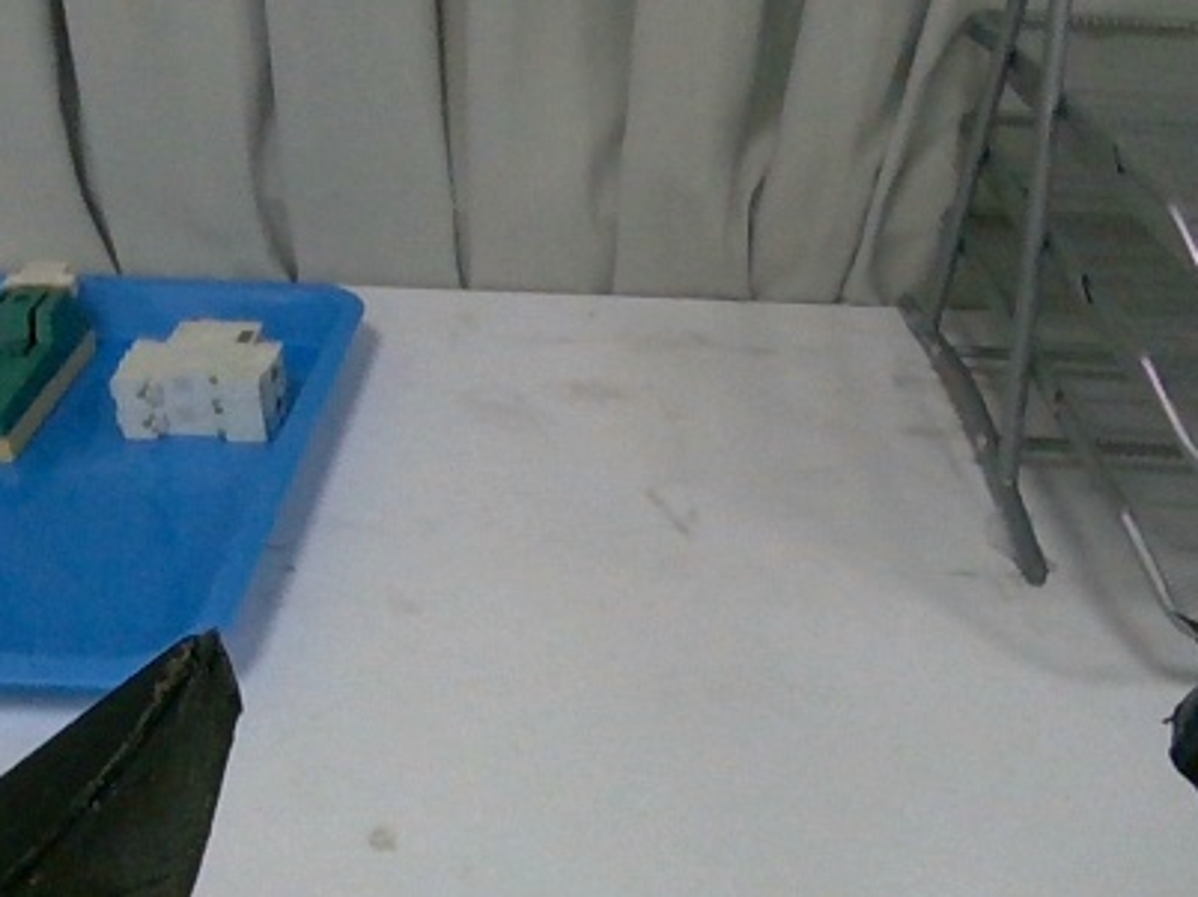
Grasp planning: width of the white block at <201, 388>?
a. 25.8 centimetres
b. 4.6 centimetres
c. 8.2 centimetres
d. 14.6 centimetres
c
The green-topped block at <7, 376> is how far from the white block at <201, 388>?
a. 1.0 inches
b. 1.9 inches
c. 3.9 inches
c
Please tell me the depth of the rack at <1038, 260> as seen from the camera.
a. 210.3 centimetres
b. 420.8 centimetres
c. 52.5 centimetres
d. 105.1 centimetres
c
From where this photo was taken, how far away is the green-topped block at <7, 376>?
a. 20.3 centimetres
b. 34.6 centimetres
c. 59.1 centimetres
c
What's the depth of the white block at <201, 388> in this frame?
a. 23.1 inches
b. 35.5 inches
a
